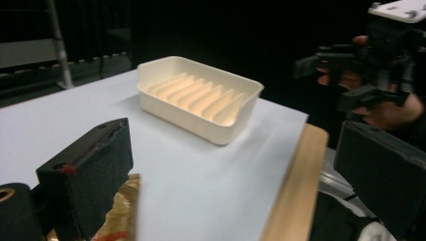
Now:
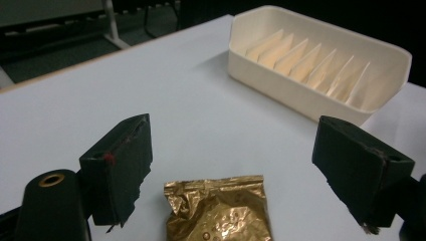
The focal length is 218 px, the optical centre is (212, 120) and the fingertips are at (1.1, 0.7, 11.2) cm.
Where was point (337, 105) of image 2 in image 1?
[209, 123]
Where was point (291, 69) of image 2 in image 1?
[179, 100]
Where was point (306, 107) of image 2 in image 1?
[193, 127]
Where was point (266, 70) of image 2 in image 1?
[163, 102]
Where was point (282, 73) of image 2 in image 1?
[173, 104]
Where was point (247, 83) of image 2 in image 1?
[154, 113]
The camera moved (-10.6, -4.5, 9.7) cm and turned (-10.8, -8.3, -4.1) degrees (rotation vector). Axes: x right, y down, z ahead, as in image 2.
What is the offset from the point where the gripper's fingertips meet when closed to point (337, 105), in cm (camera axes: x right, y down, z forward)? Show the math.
Match in image 1: (209, 123)
Lens distortion: small
Corrected for the turn = (209, 123) rotated by (10.8, 8.3, 4.1) degrees = (242, 82)
Disparity in x = 242 − 337 = -95 px
Pixels from centre = 242 − 212 = 30 px
Depth = (focal length × move right − pixels from centre × move ahead) ÷ disparity = (218 × (-10.6) − 30 × 9.7) ÷ (-95) = (-2310.8 − 291) ÷ (-95) = -2601.8 ÷ (-95) = 27.4 cm
Right of the camera = (x − centre x) × depth ÷ focal length = (337 − 212) × 27.4 ÷ 218 = 15.7 cm
Down from the camera = (y − centre y) × depth ÷ focal length = (105 − 120) × 27.4 ÷ 218 = -1.9 cm
From the fingertips = (right, down, depth) − fingertips = (15.7, -1.9, 27.4) − (1.1, 0.7, 11.2) = (14.6, -2.6, 16.2) cm
Between the fingers? no
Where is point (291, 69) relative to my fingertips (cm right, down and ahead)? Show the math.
Match in image 1: (179, 100)
Lens distortion: small
Corrected for the turn = (179, 100) rotated by (10.8, 8.3, 4.1) degrees = (213, 56)
Disparity in x = 213 − 291 = -78 px
Pixels from centre = 213 − 212 = 1 px
Depth = (focal length × move right − pixels from centre × move ahead) ÷ disparity = (218 × (-10.6) − 1 × 9.7) ÷ (-78) = (-2310.8 − 9.7) ÷ (-78) = -2320.5 ÷ (-78) = 29.8 cm
Right of the camera = (x − centre x) × depth ÷ focal length = (291 − 212) × 29.8 ÷ 218 = 10.8 cm
Down from the camera = (y − centre y) × depth ÷ focal length = (69 − 120) × 29.8 ÷ 218 = -7.0 cm
From the fingertips = (right, down, depth) − fingertips = (10.8, -7.0, 29.8) − (1.1, 0.7, 11.2) = (9.7, -7.7, 18.6) cm
Between the fingers? no
